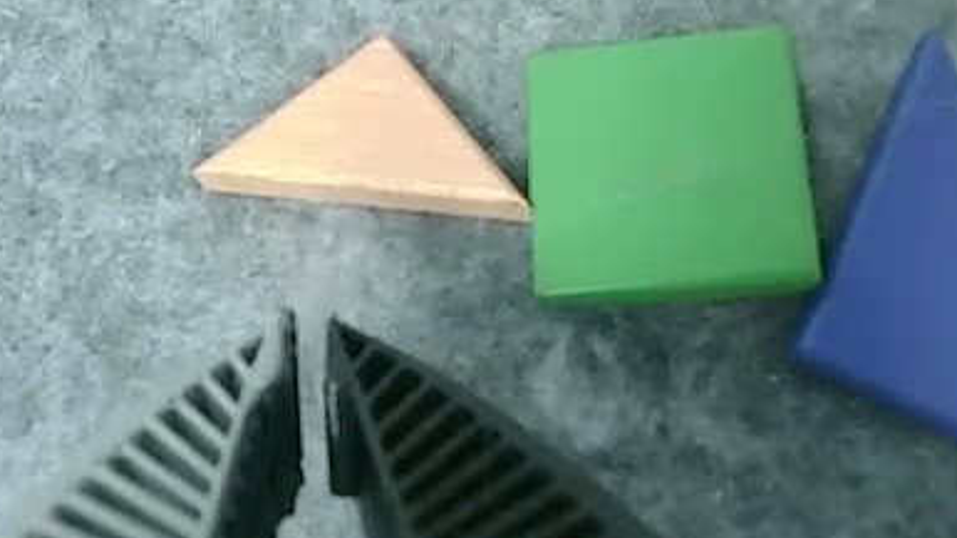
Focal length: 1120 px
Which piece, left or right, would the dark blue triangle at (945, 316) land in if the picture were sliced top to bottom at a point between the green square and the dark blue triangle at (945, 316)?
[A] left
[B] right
[B]
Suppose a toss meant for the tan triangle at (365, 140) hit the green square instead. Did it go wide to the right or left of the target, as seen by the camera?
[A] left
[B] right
[B]
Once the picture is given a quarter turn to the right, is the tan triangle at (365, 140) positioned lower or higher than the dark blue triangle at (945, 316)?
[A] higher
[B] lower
[A]
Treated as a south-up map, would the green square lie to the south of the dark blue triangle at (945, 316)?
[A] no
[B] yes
[B]
